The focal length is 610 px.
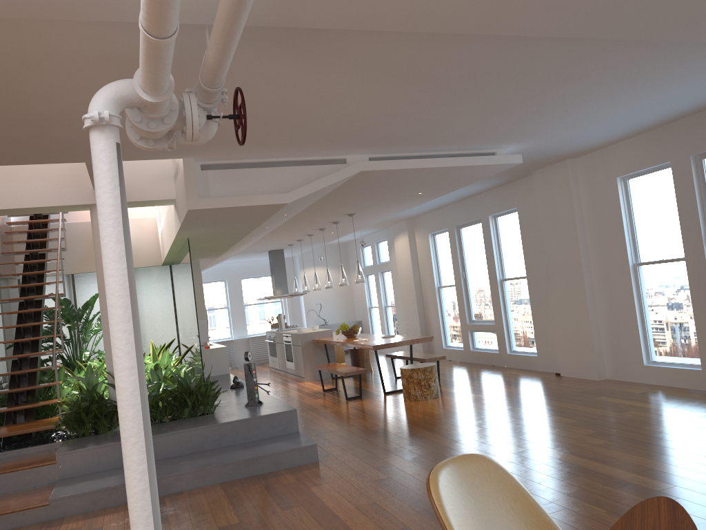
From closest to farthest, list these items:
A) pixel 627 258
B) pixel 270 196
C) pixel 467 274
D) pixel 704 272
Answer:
1. pixel 270 196
2. pixel 704 272
3. pixel 627 258
4. pixel 467 274

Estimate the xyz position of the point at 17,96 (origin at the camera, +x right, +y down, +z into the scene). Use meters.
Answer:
(-1.87, -0.94, 3.40)

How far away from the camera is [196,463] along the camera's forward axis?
5098mm

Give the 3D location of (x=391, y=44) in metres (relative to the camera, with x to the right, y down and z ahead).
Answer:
(0.21, -1.20, 3.33)

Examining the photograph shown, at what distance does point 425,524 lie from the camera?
3570 millimetres

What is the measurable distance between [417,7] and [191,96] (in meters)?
1.09

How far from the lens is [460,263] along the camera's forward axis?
410 inches

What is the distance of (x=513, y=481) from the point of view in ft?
7.54

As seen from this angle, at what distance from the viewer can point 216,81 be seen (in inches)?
104

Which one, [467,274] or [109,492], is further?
[467,274]

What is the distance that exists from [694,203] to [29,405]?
6.89 metres

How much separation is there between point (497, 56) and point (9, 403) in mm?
5741

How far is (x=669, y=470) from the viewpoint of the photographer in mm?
3961

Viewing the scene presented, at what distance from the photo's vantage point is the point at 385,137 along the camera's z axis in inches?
210

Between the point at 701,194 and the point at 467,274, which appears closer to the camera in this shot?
the point at 701,194

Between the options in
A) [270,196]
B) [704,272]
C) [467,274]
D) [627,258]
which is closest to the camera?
[270,196]

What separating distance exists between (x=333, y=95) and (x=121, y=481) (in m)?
3.38

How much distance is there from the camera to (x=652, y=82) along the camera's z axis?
4.66m

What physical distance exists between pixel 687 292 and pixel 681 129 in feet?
5.41

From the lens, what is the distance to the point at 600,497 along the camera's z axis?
12.0 feet

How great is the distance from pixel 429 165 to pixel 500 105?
4.23ft

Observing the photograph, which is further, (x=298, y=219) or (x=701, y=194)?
(x=298, y=219)

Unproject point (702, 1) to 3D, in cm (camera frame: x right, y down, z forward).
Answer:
(175, -132, 307)
